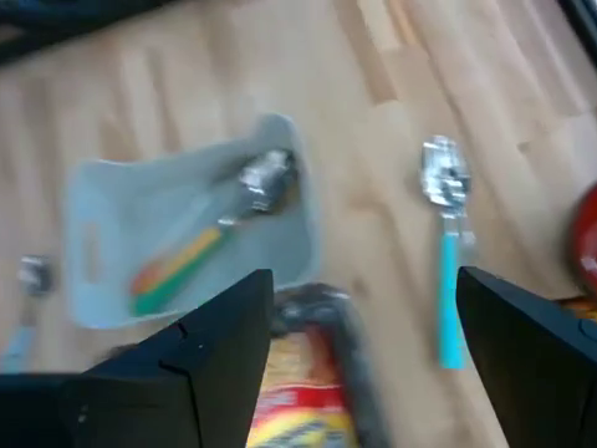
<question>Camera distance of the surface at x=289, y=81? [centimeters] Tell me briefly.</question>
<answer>Its depth is about 41.5 cm.</answer>
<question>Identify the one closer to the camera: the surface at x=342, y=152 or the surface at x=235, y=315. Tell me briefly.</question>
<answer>The surface at x=235, y=315 is the nearer one.</answer>
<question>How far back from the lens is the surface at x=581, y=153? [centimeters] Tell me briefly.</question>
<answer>About 34.1 cm.</answer>
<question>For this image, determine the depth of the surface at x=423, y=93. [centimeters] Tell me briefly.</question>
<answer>About 38.4 cm from the camera.</answer>
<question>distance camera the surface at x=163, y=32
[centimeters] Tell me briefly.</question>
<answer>The surface at x=163, y=32 sits about 45.9 cm away.</answer>
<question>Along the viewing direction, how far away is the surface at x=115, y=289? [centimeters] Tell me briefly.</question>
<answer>Roughly 36.6 cm from the viewpoint.</answer>
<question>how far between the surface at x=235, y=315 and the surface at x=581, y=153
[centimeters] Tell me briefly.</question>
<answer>38.3 cm</answer>
